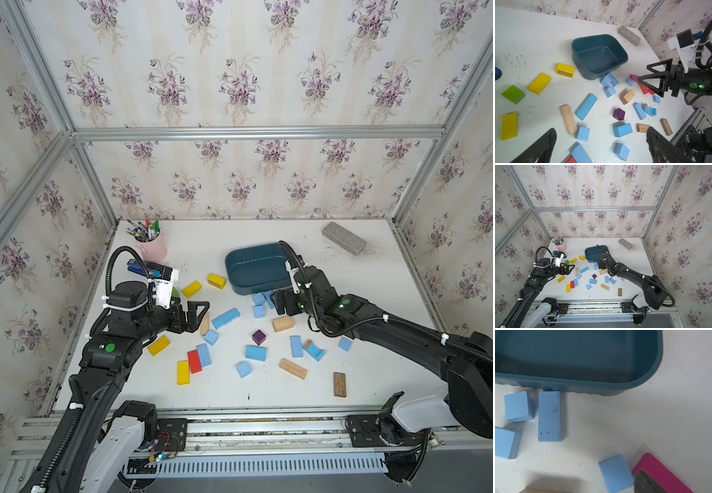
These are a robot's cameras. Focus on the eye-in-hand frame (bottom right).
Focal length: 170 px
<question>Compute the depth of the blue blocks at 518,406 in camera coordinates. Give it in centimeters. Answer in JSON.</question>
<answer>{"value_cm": 20.2}</answer>
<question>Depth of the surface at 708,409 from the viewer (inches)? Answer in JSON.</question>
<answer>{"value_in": 10.9}</answer>
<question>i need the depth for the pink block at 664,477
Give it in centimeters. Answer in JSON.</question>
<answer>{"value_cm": 23.1}</answer>
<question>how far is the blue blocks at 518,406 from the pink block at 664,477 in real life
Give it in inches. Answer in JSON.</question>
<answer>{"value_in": 7.1}</answer>
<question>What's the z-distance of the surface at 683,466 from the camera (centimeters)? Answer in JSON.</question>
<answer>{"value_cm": 25.3}</answer>
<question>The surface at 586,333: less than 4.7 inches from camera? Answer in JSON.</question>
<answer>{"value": false}</answer>
